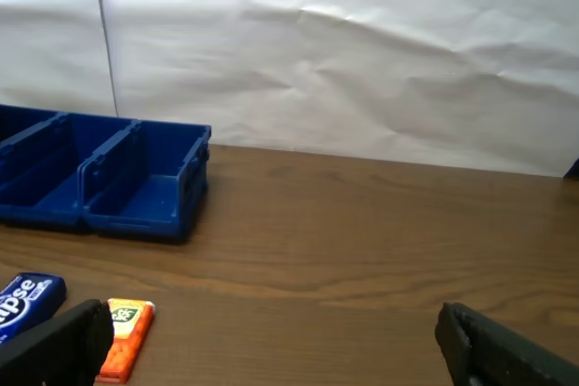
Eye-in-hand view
I need the offset from my fingertips to the blue pack along my own left/right, up/down and forward/back axes. Use cm. Use a full sentence. -> From the current fingertip position, the blue pack is reached by moving 19.0 centimetres to the left, 12.0 centimetres down and 11.3 centimetres forward.
I need the offset from my fingertips to the orange box at (140, 314) along my own left/right, up/down and forward/back axes. Use cm. Use a full sentence. -> From the current fingertip position, the orange box at (140, 314) is reached by moving 11.0 centimetres to the left, 13.8 centimetres down and 12.2 centimetres forward.
